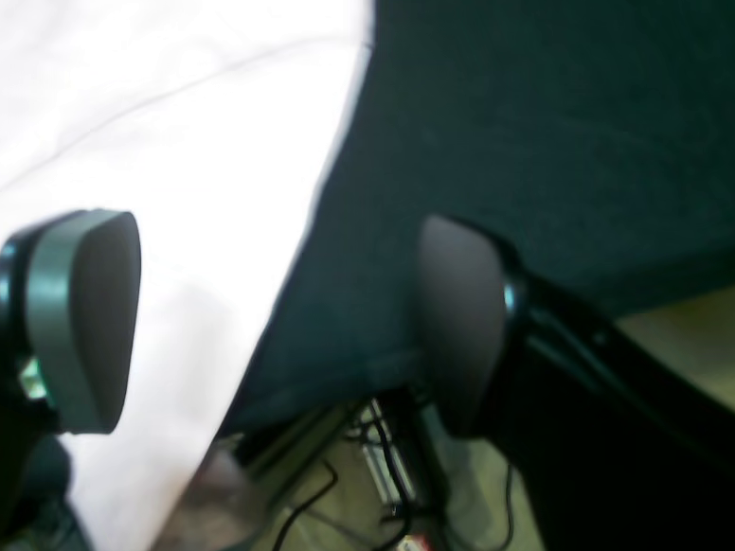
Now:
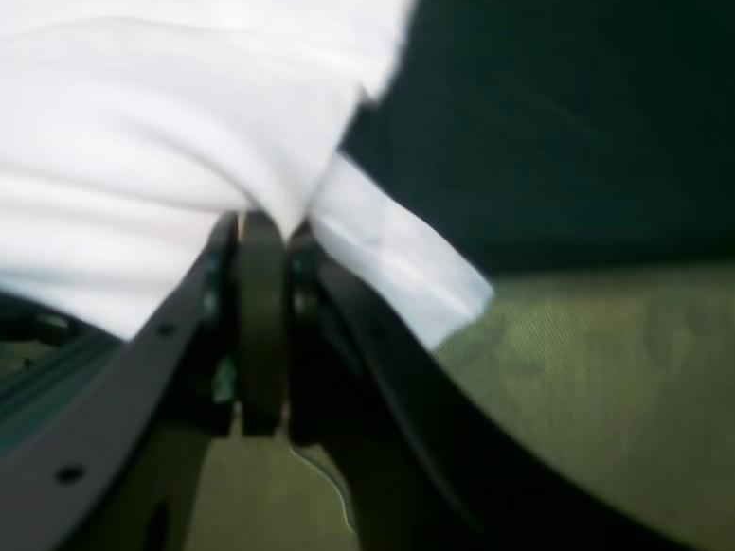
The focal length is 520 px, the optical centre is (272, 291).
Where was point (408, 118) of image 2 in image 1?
[428, 156]
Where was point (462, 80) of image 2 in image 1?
[475, 103]
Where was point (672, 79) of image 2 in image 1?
[717, 31]
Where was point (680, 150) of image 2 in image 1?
out of view
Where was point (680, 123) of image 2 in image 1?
out of view
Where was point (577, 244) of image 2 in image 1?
[678, 242]
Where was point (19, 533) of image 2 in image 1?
on the gripper
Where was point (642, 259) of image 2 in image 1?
out of view
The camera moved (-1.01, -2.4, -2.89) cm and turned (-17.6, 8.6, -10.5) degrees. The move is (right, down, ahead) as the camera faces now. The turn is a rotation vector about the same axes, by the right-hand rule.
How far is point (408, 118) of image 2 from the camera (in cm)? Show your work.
In image 1: (428, 156)
Lens distortion: small
With the camera's turn undone = (428, 156) rotated by (17.6, -8.6, 10.5) degrees = (399, 3)
Shift in y = 3 − 118 = -115 px
Pixels from centre = 3 − 291 = -288 px
Depth = (focal length × move down − pixels from centre × move ahead) / shift = (520 × (-2.4) − (-288) × (-2.89)) / (-115) = (-1248 − 832.32) / (-115) = -2080.32 / (-115) = 18.1 cm
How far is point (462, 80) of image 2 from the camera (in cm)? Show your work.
In image 1: (475, 103)
Lens distortion: small
With the camera's turn undone = (475, 103) rotated by (17.6, -8.6, 10.5) degrees = (463, -48)
Shift in y = -48 − 80 = -128 px
Pixels from centre = -48 − 291 = -339 px
Depth = (focal length × move down − pixels from centre × move ahead) / shift = (520 × (-2.4) − (-339) × (-2.89)) / (-128) = (-1248 − 979.71) / (-128) = -2227.71 / (-128) = 17.4 cm
